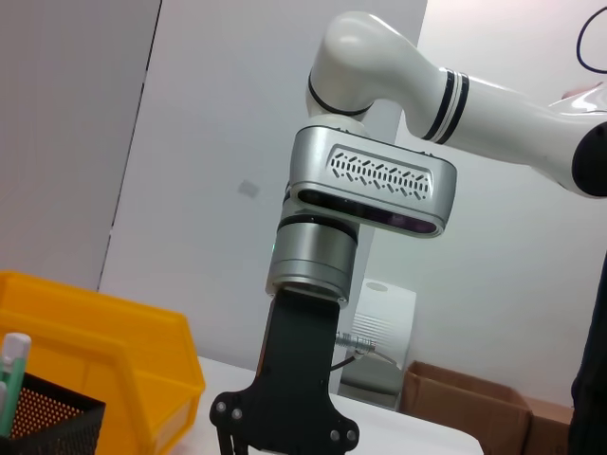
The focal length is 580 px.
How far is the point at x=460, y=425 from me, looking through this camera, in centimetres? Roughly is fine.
247 cm

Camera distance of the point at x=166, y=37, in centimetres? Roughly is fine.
89 cm

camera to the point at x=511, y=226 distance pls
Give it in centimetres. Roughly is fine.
288 cm

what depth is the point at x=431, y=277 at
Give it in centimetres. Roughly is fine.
290 cm

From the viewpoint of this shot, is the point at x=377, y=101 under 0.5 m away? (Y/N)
N

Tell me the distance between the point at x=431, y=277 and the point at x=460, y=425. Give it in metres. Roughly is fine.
0.74 m

